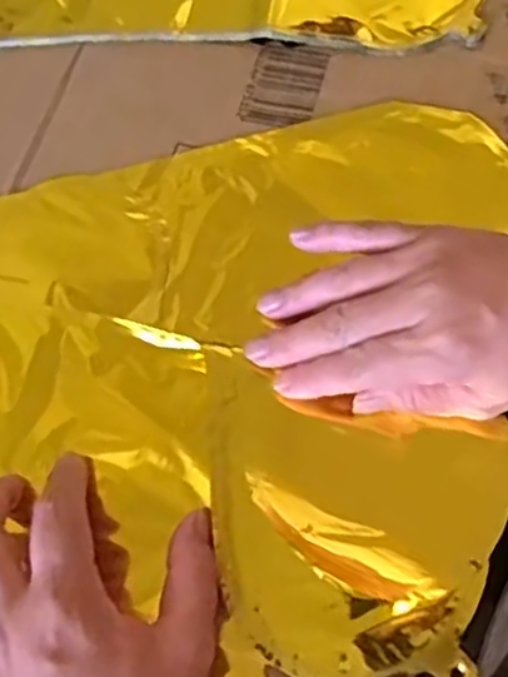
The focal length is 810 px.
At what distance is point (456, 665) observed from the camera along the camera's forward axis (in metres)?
0.317

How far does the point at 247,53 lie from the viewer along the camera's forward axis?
0.447m

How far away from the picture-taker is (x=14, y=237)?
0.413 metres

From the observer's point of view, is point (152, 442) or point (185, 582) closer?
point (185, 582)

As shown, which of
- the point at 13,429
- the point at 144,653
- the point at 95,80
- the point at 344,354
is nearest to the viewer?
the point at 144,653

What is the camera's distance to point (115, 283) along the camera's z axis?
398 millimetres

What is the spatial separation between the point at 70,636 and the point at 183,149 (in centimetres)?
24.6

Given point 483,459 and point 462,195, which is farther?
point 462,195

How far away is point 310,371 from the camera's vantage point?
352 mm

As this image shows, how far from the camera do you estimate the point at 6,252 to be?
1.344 feet

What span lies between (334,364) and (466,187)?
127 millimetres

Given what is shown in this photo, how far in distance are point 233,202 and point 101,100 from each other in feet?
0.348

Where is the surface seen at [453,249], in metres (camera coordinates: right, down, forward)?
(0.085, -0.038, 0.335)

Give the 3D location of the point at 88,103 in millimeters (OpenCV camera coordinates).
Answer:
(-92, -132, 455)

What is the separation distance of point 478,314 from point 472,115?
0.499 ft

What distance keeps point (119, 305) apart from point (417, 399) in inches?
5.87

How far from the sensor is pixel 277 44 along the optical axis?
44.5 cm

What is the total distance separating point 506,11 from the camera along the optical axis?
0.439 meters

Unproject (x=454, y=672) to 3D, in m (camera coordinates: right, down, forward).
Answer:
(0.079, 0.129, 0.316)

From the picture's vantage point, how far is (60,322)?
0.390 meters

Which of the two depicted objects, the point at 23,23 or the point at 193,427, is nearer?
the point at 193,427

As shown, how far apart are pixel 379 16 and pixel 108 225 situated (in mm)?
194

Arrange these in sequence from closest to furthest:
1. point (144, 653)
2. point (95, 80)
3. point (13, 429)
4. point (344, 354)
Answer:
point (144, 653)
point (344, 354)
point (13, 429)
point (95, 80)
